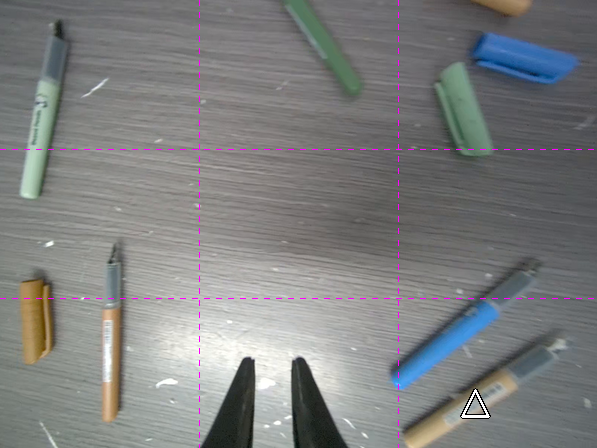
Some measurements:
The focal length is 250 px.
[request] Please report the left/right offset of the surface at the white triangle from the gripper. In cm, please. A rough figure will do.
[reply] Right 13 centimeters.
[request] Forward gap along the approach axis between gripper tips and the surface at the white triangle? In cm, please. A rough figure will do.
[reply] Approx. 4 centimeters.
